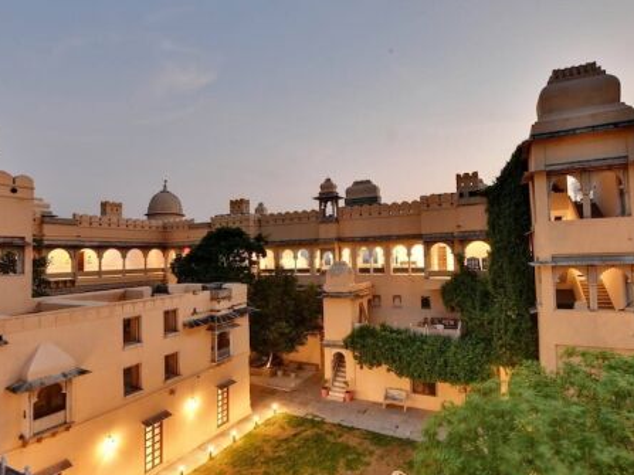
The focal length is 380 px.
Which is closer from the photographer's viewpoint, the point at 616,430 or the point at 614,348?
the point at 616,430

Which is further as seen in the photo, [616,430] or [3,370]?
[3,370]

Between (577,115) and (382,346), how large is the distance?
532 inches

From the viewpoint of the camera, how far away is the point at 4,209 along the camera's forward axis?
1594 cm

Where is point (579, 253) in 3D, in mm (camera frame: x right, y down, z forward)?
(9829, 622, 14467)

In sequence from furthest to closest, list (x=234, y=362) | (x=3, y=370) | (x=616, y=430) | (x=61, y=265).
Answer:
(x=61, y=265), (x=234, y=362), (x=3, y=370), (x=616, y=430)

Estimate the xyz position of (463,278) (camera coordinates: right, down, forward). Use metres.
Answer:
(8.20, 2.37, 21.52)

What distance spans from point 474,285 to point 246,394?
1380 centimetres

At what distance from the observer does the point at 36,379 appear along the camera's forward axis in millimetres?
10921

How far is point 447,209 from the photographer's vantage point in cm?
2473

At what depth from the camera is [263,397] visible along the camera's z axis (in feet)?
73.7

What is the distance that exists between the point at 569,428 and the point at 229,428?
16.6 m

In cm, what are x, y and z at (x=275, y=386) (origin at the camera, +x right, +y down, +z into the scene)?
(-272, 968, 2407)

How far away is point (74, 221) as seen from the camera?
28.8m

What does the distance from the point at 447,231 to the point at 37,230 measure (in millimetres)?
28775

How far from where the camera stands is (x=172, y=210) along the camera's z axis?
42.0m

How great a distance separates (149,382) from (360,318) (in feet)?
45.0

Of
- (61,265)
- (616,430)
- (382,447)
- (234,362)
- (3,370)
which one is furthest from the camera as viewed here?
(61,265)

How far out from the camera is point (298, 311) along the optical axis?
25.5 metres

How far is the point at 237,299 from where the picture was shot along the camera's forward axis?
67.7 feet

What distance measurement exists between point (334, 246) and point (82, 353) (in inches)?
747

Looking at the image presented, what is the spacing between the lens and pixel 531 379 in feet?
26.0

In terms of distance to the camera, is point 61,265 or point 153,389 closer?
point 153,389
